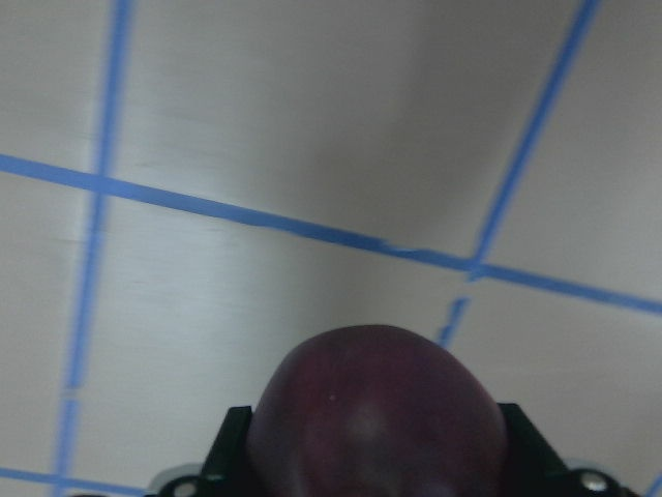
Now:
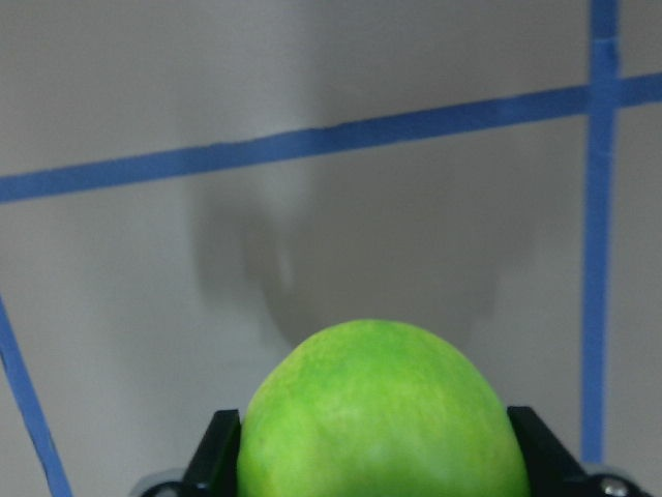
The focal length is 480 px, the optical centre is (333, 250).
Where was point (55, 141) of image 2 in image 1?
out of view
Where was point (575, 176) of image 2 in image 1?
out of view
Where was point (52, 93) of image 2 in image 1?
out of view
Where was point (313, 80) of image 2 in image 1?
out of view
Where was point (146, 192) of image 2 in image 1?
out of view
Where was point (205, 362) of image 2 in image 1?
out of view
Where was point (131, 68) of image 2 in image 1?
out of view
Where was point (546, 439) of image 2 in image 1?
on the gripper
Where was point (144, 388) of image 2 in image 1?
out of view
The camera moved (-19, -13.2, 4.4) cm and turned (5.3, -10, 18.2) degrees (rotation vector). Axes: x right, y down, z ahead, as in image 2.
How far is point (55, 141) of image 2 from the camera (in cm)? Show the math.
Match in image 1: out of view, so can't triangulate
Depth by eye ≈ 19.3 cm
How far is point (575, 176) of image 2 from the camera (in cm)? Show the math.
Match in image 1: out of view, so can't triangulate
Depth by eye ≈ 19.9 cm
